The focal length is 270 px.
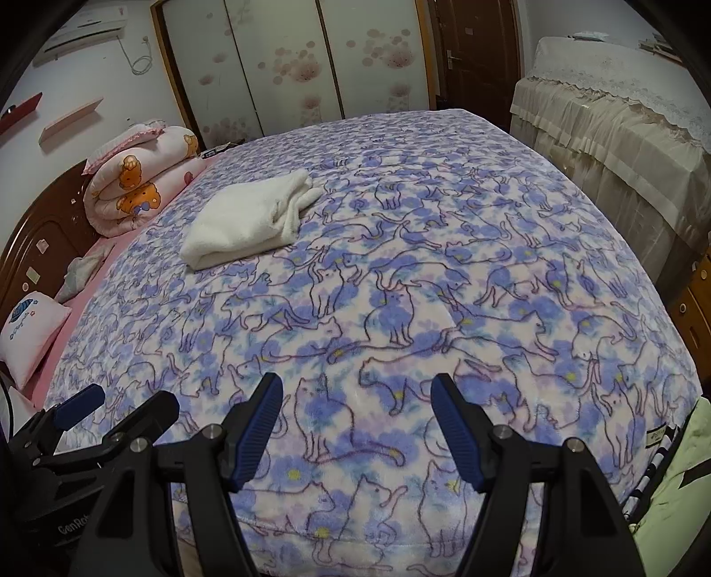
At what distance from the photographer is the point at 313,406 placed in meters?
0.289

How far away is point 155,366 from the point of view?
0.359 m

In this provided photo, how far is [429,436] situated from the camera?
248 millimetres

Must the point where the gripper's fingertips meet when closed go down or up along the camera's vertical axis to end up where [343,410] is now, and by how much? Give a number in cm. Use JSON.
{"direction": "down", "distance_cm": 7.8}

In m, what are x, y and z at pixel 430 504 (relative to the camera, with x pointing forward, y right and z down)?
(0.203, 0.071, 0.191)

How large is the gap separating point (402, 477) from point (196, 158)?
1708mm

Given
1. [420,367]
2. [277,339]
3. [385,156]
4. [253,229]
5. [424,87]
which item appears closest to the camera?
[420,367]

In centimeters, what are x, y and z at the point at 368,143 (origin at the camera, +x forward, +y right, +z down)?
(87.8, 4.4, -60.1)

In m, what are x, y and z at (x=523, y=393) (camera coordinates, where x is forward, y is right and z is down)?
(0.253, 0.188, 0.098)

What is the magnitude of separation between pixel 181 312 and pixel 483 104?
9.920ft

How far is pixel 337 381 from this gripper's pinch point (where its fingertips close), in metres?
0.184

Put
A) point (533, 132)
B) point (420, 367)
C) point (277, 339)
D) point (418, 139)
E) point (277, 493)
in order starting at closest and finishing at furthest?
point (277, 493), point (420, 367), point (277, 339), point (418, 139), point (533, 132)

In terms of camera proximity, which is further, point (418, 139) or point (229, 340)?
point (418, 139)

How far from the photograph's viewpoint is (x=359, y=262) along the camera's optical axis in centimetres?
43.8

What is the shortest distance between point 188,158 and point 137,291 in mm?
1088

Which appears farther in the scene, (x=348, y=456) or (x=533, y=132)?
(x=533, y=132)

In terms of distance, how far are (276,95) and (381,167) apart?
177.0cm

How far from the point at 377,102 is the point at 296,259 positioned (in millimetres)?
1946

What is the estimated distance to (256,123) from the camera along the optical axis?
182.3cm

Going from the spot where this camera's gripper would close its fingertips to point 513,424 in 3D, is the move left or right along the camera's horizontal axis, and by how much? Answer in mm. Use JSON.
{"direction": "right", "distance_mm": 165}

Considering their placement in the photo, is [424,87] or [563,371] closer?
[563,371]

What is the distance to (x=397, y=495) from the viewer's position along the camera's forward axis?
215 mm

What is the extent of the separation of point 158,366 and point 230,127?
2.358 metres

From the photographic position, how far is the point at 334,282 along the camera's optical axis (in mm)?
416

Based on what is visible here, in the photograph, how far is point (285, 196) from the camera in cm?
51.2

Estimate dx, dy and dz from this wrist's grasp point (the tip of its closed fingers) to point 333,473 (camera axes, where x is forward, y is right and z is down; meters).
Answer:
(0.110, -0.025, 0.134)

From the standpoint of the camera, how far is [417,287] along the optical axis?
1.258 feet
